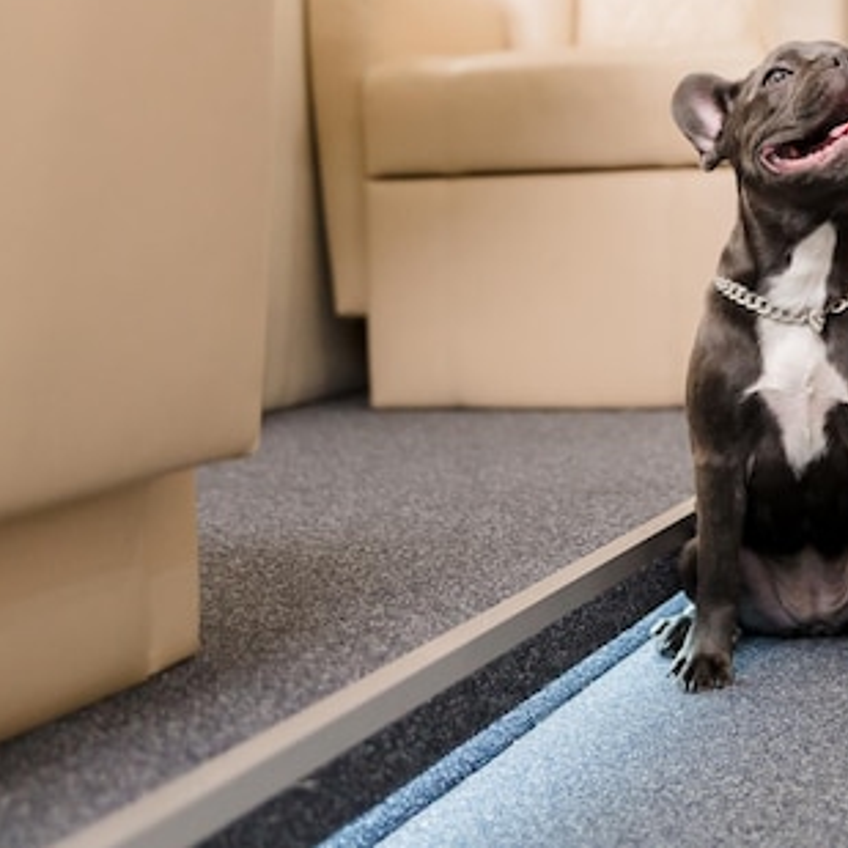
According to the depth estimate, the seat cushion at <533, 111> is 3.51 metres from the camera.
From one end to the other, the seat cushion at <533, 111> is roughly 0.57 metres.
